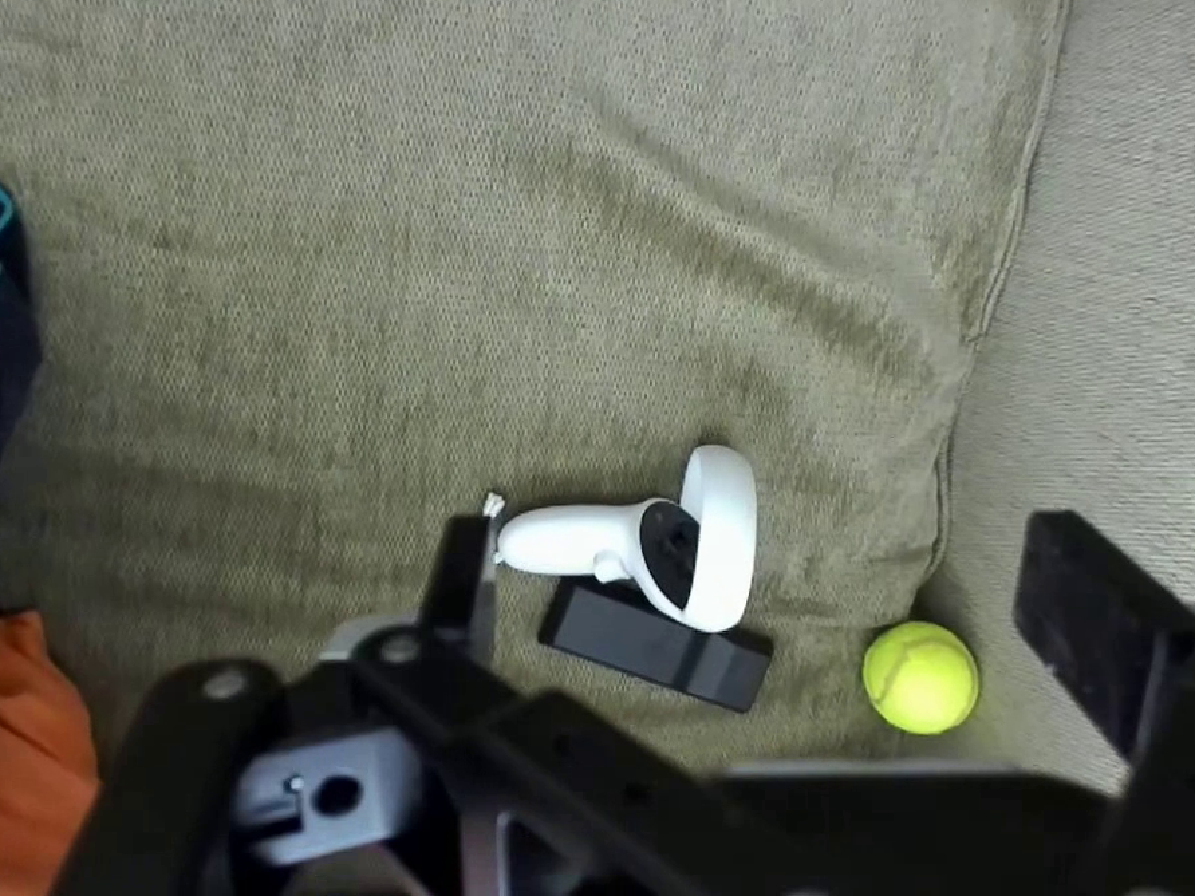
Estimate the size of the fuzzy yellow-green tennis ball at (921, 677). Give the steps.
True size ≈ 6.1 cm
Edge pixels: (883, 716), (958, 641)
Size in the image = √((958 - 883)² + (716 - 641)²) = 106 px
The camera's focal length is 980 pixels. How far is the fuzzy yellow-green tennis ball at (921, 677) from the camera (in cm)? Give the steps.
Depth = focal length · true size / size in the image = 980 · 6.1 / 106 = 56.4 cm
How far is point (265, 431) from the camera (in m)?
0.498
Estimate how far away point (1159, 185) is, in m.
0.447
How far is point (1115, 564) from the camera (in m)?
0.136
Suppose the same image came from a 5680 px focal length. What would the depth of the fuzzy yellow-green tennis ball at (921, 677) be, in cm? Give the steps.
Depth = focal length · true size / size in the image = 5680 · 6.1 / 106 = 326.9 cm
